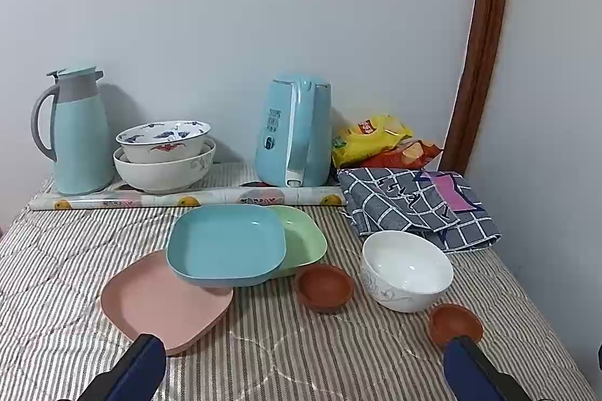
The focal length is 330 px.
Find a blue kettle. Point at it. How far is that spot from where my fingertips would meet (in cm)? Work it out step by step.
Where the fingertips would meet: pixel (305, 329), depth ≈ 13.1 cm
Blue kettle: pixel (295, 131), depth ≈ 49.6 cm
Forward = object depth − fingertip depth = 49.6 − 13.1 = 36.5 cm
Right of the fingertips ≈ -1.6 cm
Down from the fingertips ≈ -20.6 cm
Straight-line distance = √(forward² + right² + down²) = √(36.5² + (-1.6)² + (-20.6)²) = 41.9 cm
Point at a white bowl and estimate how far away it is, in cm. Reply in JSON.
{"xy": [406, 270], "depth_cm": 44.0}
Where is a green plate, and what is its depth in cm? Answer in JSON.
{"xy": [303, 234], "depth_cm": 50.1}
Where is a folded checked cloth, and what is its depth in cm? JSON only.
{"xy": [420, 202], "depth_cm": 56.2}
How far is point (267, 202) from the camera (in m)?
0.558
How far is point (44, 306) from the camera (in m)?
0.326
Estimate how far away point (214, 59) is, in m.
0.577
